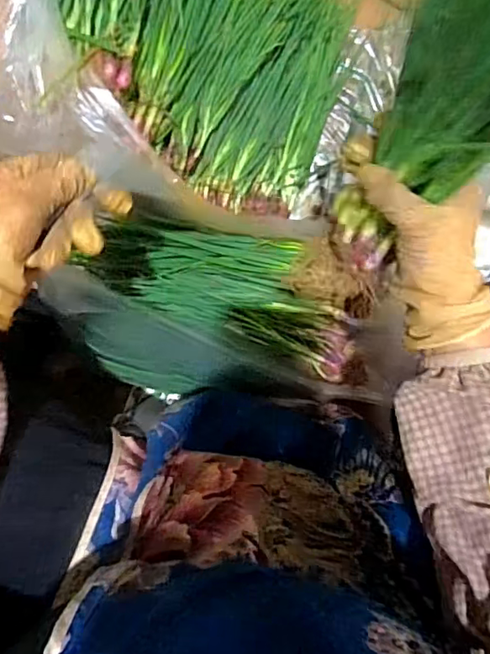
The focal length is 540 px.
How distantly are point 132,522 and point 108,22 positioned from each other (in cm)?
47.1

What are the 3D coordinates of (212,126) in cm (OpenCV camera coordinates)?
(-3.9, -23.4, 61.1)

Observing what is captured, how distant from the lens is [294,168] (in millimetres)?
711

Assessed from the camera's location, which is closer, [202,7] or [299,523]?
[299,523]

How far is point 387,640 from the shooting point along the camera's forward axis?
0.284 metres

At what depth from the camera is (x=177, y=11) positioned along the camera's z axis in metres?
0.548

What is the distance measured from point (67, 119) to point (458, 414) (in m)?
0.441

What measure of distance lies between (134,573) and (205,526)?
0.333ft

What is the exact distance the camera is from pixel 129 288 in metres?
0.586

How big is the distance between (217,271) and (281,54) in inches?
11.08

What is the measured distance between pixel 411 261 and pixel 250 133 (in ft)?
1.219

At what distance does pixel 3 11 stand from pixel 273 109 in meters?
0.320

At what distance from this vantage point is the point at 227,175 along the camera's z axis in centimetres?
65.4

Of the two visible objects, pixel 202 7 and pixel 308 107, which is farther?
pixel 308 107

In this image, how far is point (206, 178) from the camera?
64.4 cm

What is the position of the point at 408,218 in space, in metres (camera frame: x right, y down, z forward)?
(0.104, -0.071, 0.347)

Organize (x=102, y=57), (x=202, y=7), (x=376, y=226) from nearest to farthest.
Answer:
(x=376, y=226)
(x=102, y=57)
(x=202, y=7)

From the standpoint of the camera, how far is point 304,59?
665 mm

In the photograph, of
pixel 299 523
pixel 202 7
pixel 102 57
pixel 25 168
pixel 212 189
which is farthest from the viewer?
pixel 212 189

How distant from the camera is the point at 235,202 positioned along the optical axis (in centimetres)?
66.9

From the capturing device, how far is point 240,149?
0.652 meters

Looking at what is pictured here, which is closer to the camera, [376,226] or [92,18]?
[376,226]

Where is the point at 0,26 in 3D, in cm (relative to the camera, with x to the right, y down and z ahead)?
(-24.8, -30.5, 51.7)
